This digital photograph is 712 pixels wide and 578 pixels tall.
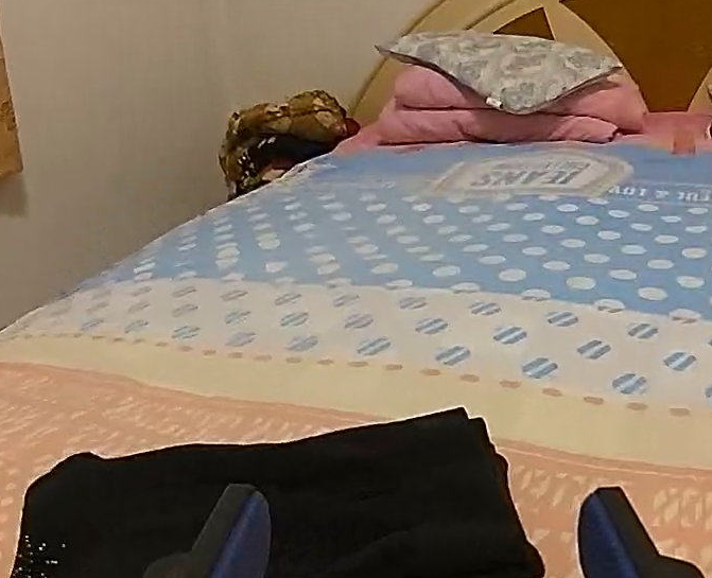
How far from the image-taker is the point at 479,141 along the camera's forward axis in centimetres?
139.1

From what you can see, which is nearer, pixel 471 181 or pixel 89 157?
pixel 471 181

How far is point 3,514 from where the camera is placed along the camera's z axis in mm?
403

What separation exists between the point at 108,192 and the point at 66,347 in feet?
4.050

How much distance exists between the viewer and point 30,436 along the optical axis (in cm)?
50.1

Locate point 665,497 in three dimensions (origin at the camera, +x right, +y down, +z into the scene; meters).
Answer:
(0.176, 0.119, 0.337)

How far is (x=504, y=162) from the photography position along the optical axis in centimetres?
116.2

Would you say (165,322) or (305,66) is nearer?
(165,322)

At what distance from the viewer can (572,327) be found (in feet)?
1.824

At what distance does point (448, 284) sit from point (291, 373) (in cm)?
21.4

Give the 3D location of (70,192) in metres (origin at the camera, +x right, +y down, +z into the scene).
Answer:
(-0.767, -0.265, 1.654)

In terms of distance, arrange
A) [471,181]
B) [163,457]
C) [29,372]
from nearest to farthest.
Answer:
[163,457]
[29,372]
[471,181]

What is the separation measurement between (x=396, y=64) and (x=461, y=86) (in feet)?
1.839

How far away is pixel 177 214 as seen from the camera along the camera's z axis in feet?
6.669

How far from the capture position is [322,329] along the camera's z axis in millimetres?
618

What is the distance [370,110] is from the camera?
1.957 m

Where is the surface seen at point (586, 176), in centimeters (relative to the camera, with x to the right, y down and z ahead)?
(37.3, -18.8, 103.2)

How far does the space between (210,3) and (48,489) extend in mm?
2065

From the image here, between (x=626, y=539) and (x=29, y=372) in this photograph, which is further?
(x=29, y=372)

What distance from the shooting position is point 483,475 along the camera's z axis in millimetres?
348

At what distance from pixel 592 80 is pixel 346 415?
43.53 inches

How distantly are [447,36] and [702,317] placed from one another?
1.165m

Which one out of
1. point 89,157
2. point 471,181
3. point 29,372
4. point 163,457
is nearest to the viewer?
point 163,457
